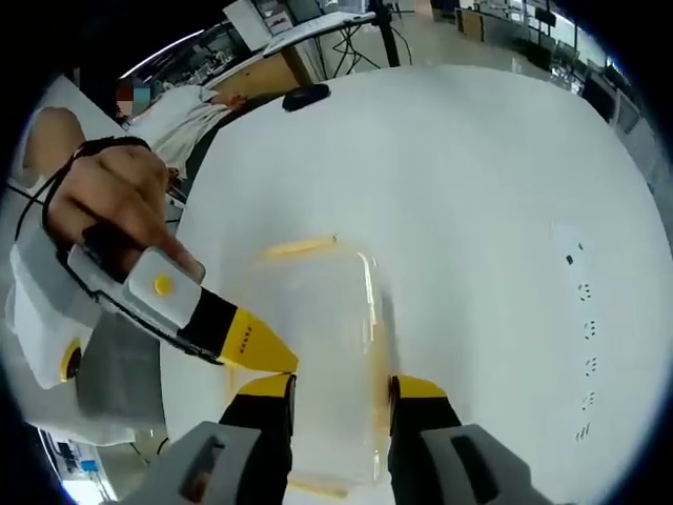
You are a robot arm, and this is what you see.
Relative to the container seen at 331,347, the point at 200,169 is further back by 20.8 cm.
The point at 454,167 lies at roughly 21.5 cm from the camera.
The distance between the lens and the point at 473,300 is 17.0 cm.
